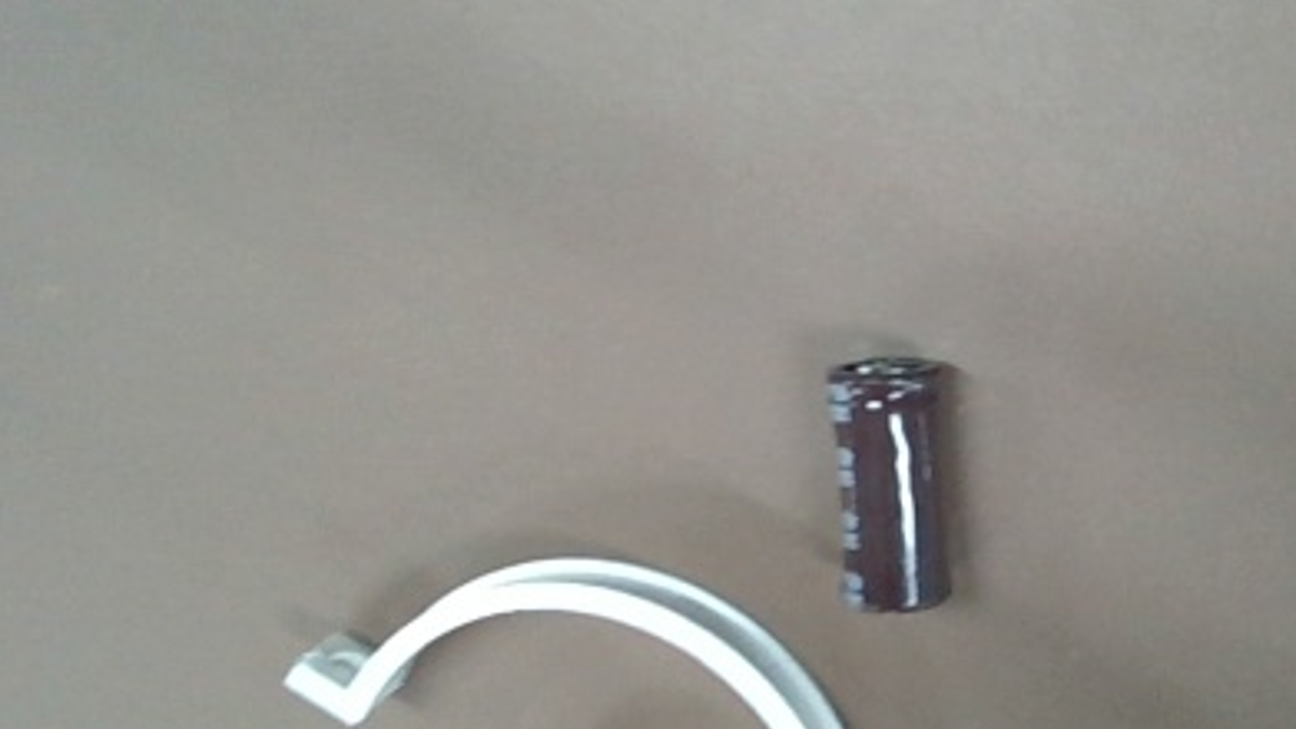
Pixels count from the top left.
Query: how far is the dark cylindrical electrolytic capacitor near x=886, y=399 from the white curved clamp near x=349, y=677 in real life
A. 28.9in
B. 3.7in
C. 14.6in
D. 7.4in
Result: D.
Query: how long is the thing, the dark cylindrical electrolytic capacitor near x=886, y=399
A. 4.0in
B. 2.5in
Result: B.
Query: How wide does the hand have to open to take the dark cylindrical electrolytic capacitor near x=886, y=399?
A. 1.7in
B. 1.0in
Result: B.
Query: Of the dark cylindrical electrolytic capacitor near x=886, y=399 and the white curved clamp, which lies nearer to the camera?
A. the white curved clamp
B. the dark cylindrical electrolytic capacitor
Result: B.
